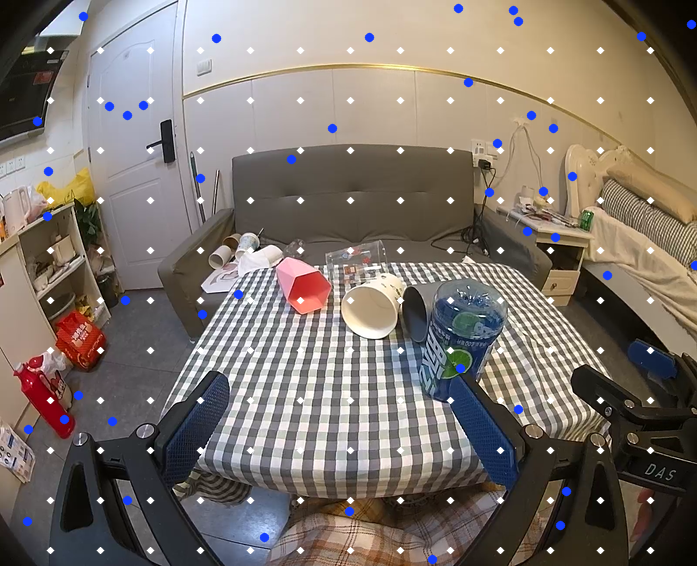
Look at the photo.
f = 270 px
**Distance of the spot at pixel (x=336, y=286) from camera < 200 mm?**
Nope

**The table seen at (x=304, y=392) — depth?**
Roughly 268 mm

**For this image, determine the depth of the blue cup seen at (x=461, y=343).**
Roughly 204 mm

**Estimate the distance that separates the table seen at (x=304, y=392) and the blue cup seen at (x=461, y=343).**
Roughly 163 mm

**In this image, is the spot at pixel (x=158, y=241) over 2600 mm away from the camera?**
Nope

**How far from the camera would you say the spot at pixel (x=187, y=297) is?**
Roughly 855 mm

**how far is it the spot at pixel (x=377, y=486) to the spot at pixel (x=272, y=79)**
Roughly 1479 mm

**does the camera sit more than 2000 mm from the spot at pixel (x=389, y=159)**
Nope

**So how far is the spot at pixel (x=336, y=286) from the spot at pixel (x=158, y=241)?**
Roughly 1514 mm

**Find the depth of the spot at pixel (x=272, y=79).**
Roughly 939 mm

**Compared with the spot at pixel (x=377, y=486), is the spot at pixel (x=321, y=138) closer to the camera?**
Nope

